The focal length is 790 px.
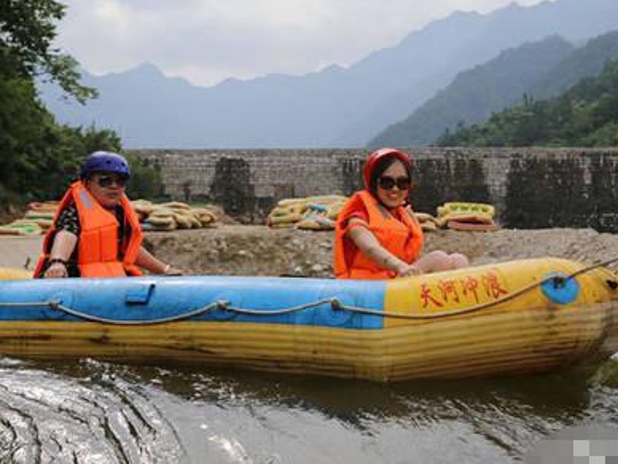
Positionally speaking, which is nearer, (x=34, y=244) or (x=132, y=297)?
(x=132, y=297)

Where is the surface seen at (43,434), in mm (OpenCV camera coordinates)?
(-1170, 893, 3589)

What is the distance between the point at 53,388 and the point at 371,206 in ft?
7.21

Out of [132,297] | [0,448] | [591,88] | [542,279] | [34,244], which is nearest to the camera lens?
[0,448]

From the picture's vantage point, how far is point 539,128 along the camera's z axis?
50.9 metres

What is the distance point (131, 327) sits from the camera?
5.12 m

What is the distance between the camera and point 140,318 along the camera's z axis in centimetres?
512

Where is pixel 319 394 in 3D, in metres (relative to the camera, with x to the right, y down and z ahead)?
(0.06, 0.88, 4.32)

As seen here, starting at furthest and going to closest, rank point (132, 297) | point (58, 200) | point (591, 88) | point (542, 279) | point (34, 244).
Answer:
point (591, 88)
point (58, 200)
point (34, 244)
point (132, 297)
point (542, 279)

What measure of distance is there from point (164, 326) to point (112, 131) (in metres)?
21.8

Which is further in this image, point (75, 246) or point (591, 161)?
point (591, 161)

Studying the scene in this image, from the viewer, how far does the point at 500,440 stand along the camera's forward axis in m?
3.42

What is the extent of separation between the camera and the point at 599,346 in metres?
4.39

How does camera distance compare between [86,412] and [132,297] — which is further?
[132,297]

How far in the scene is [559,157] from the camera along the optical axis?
2468 cm

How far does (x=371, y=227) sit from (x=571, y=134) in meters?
46.1

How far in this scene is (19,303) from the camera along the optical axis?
553 centimetres

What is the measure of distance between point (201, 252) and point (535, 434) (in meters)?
13.8

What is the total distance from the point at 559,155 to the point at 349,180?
6813 millimetres

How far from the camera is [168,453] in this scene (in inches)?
131

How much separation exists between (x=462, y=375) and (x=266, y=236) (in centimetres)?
1330

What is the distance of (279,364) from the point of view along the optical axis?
4.76 m

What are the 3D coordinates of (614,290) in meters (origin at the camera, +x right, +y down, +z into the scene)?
(1.75, 0.34, 4.44)
